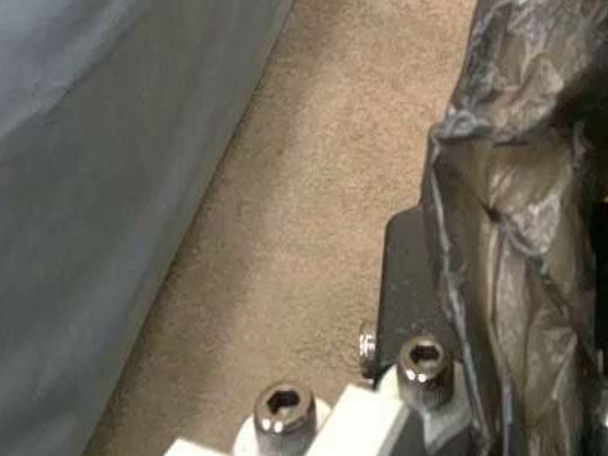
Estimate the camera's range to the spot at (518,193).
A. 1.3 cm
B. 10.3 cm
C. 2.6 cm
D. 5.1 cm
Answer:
B.
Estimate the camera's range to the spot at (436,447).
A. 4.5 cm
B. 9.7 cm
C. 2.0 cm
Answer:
B.
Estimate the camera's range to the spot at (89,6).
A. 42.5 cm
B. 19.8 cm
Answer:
A.
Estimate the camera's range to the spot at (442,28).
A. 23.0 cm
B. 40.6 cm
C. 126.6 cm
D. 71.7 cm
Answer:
D.
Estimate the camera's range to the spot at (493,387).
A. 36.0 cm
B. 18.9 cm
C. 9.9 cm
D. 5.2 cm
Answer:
C.
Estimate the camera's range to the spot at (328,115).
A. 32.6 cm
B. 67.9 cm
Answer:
B.
